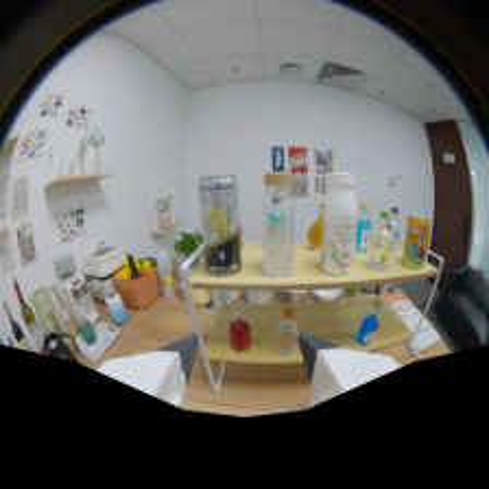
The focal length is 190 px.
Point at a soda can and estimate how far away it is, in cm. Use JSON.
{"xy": [217, 195], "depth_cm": 24.2}
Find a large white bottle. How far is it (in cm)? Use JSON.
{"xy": [339, 212], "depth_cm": 23.2}
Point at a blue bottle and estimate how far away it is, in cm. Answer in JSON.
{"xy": [370, 326], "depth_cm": 28.4}
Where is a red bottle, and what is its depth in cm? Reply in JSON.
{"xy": [241, 332], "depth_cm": 31.4}
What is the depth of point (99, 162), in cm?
74.2
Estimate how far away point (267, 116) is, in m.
1.72
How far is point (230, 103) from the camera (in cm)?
170.8
